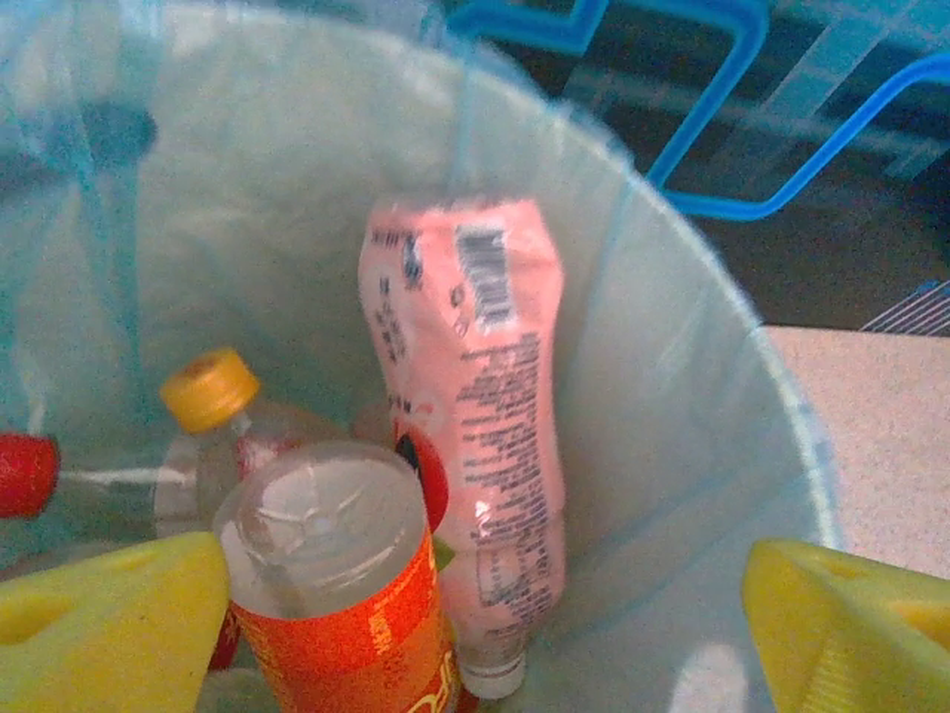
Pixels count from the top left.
Input: Would the gripper still be short of the rippled white bin at (x=291, y=119) after advancing 300 mm in the direction it points? Format: JSON
Output: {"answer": false}
Input: Need depth of the red cap at (x=27, y=456) from the camera. Use mm. Format: JSON
Output: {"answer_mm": 203}
Input: What side-to-side motion aligns the claw with the rippled white bin at (x=291, y=119)? Use mm. Format: JSON Count left as positive.
Output: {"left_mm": 68}
Input: For alignment with the red cap at (x=27, y=456), is a rightward move of the end effector required? Format: JSON
Output: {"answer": false}
Input: Up or down from the gripper's aim in the wrist cam: how far to the rippled white bin at (x=291, y=119)? Use mm. Format: JSON Use signs: + is down.
Output: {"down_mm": -55}
